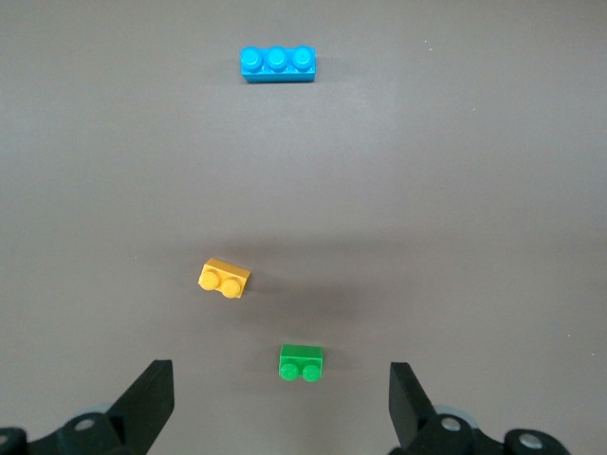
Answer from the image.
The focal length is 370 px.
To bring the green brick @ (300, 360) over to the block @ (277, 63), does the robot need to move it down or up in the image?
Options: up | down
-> up
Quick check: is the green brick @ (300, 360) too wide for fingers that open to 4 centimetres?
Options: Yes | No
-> Yes
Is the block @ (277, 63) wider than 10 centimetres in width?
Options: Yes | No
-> No
